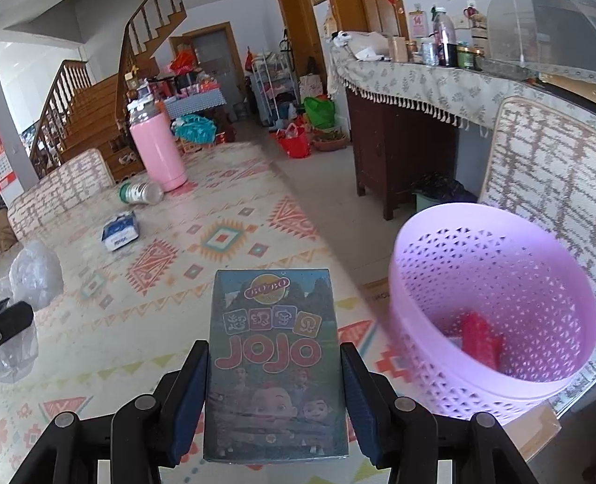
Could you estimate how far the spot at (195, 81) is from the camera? 2673 millimeters
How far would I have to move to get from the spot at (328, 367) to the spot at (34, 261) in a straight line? 198 millimeters
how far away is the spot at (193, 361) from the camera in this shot 91 millimeters
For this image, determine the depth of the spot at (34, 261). 134 millimeters
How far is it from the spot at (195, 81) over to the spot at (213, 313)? 3313 millimeters
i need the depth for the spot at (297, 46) 3179 millimeters
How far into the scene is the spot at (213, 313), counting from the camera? 116 millimeters
